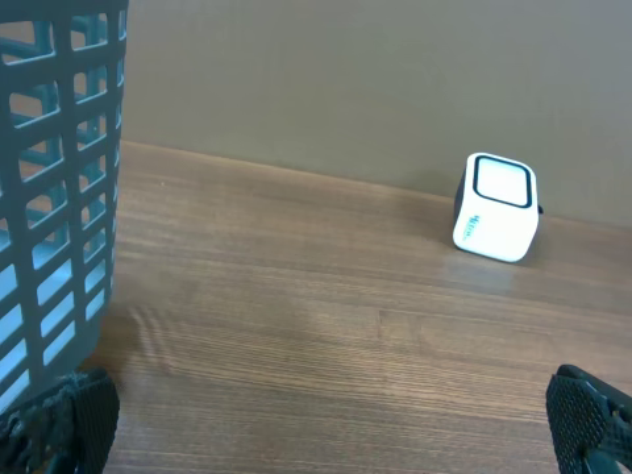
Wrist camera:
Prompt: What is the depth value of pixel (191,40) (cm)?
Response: 53.2

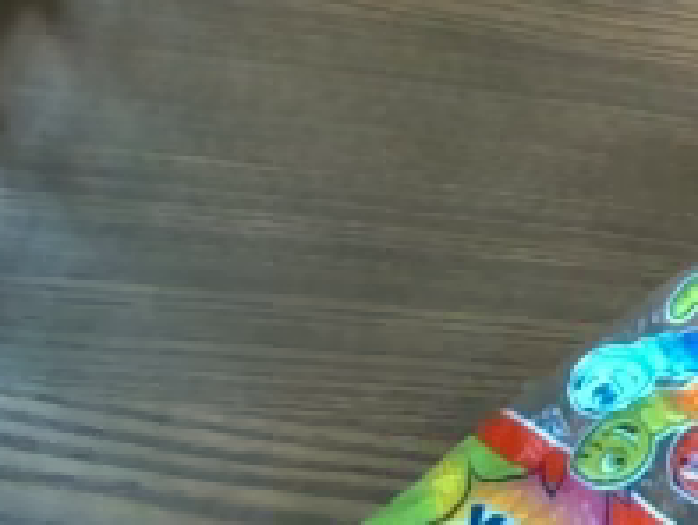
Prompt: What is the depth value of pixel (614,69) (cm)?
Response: 31.1

